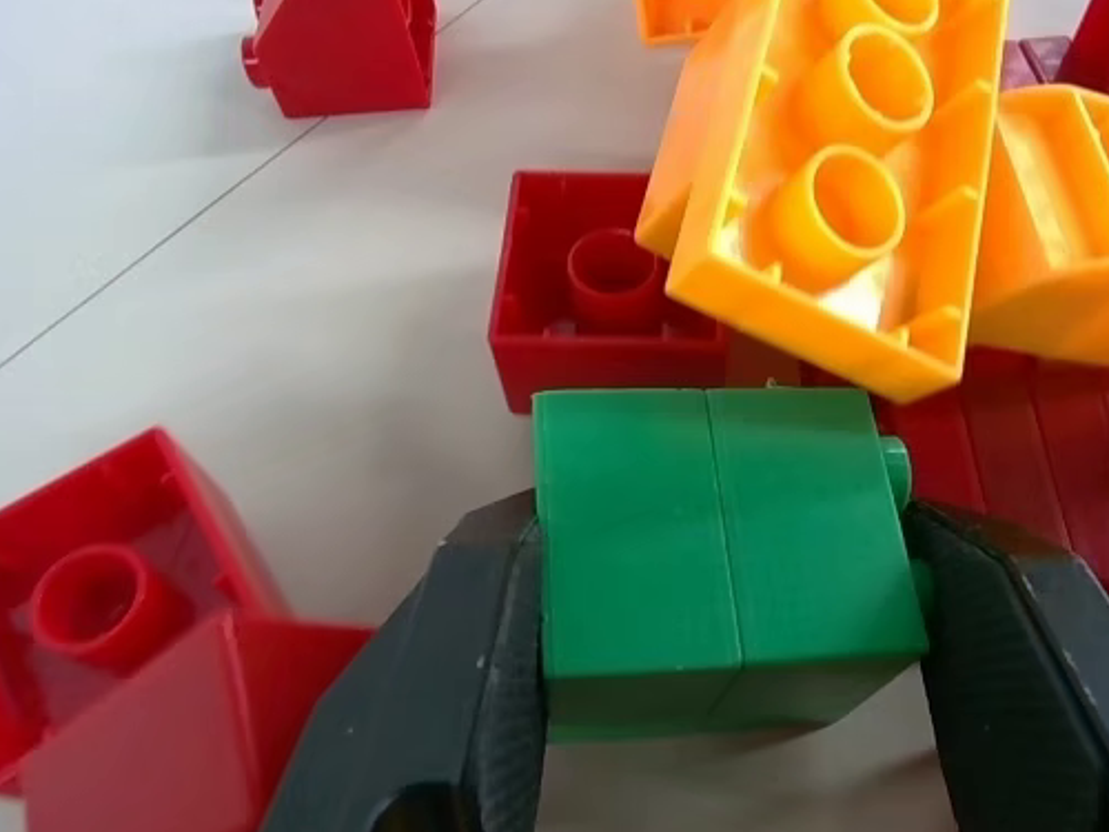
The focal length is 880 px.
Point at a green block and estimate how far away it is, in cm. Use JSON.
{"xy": [639, 611], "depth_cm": 8.5}
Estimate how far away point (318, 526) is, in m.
0.12
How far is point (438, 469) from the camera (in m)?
0.12
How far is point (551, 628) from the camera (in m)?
0.08
